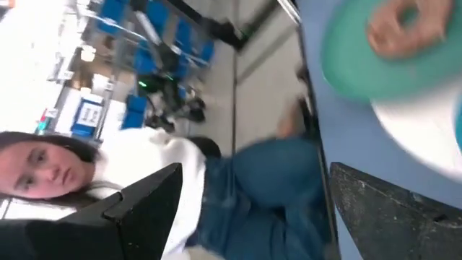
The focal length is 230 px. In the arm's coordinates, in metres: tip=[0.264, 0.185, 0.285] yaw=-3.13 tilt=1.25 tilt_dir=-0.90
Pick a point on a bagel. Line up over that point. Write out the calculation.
Bagel: at (397, 40)
Going straight down, the gripper lands: right of the picture
Offset right in the picture: about -0.003 m
Offset up in the picture: about 0.235 m
Picture right, in the arm's axes = (cos(yaw), sin(yaw)) = (cos(-3.13), sin(-3.13)) = (-1.000, -0.012)
Picture up, in the arm's axes = (-sin(yaw), cos(yaw)) = (0.012, -1.000)
Move = offset right * picture right + offset up * picture up = -0.003 * (-1.000, -0.012) + 0.235 * (0.012, -1.000) = (0.006, -0.235) m
New position = tip + move = (0.264, 0.185) + (0.006, -0.235) = (0.270, -0.050) m
Distance to move = sqrt(0.006^2 + (-0.235)^2) = 0.235 m
Lined up before moving (within 0.02 m)? 0.235 >= 0.02, so no
